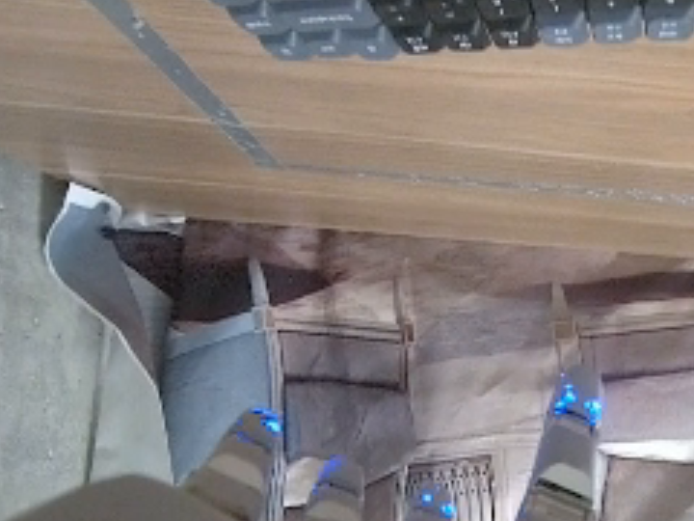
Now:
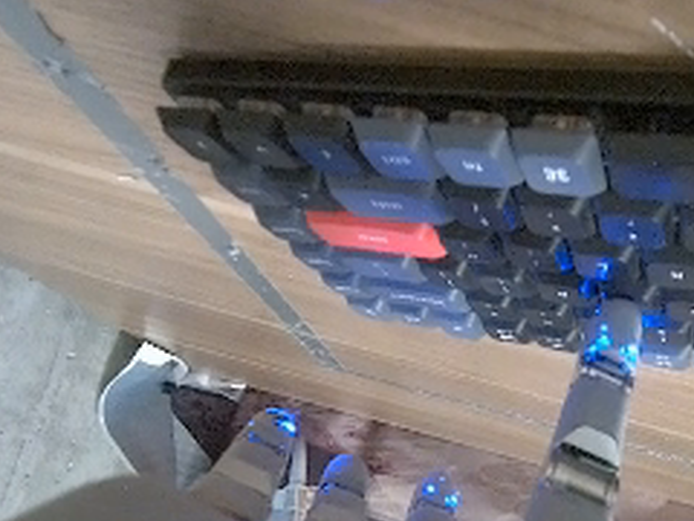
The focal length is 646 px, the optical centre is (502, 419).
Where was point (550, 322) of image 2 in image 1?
[453, 15]
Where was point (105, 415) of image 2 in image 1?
[54, 265]
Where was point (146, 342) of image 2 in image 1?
[71, 183]
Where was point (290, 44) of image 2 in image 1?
out of view
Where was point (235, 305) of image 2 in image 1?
[152, 103]
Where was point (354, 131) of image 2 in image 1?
out of view
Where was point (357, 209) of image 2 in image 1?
out of view
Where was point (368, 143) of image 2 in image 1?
out of view
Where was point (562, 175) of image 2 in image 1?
out of view
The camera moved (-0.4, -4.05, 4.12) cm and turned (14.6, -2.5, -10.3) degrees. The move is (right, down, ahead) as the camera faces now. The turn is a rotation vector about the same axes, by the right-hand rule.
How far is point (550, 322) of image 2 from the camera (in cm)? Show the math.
In image 1: (453, 15)
Lens distortion: small, but non-square pixels can throw off triangulation
Depth: about 20.8 cm
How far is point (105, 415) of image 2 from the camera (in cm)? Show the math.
In image 1: (54, 265)
Lens distortion: small, but non-square pixels can throw off triangulation
Depth: about 61.8 cm
